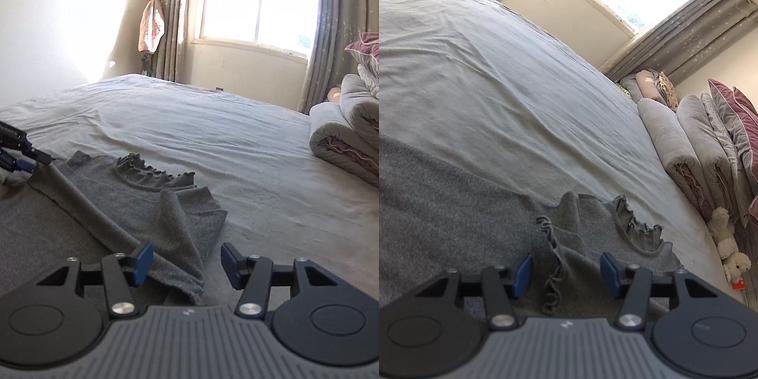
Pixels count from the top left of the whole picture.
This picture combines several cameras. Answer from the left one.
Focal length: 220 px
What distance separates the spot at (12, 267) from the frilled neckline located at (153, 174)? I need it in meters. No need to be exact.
0.27 m
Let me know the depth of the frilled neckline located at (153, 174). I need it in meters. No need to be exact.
0.37 m
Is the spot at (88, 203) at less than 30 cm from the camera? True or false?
true
